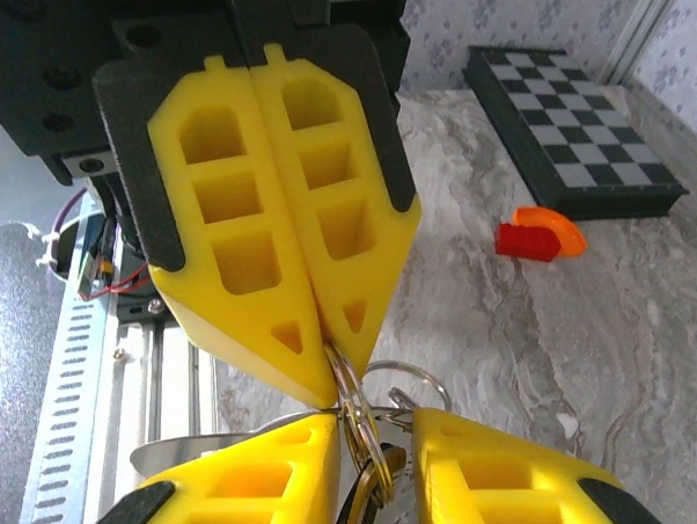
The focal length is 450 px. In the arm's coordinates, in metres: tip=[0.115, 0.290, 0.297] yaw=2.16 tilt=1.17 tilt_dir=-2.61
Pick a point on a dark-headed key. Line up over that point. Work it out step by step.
Dark-headed key: pixel (368, 495)
Where the gripper would land: (377, 432)
Offset right in the image: about -0.001 m
Offset up in the image: about -0.011 m
Image right, in the arm's axes = (cos(yaw), sin(yaw)) = (cos(2.16), sin(2.16)) = (-0.556, 0.831)
Image up, in the arm's axes = (-sin(yaw), cos(yaw)) = (-0.831, -0.556)
Move = offset right * image right + offset up * image up = -0.001 * (-0.556, 0.831) + (-0.011) * (-0.831, -0.556) = (0.010, 0.005) m
New position = tip + move = (0.115, 0.290) + (0.010, 0.005) = (0.125, 0.295) m
Length of the move = sqrt(0.010^2 + 0.005^2) = 0.011 m
Lined up before moving (within 0.02 m)? 0.011 < 0.02, so yes
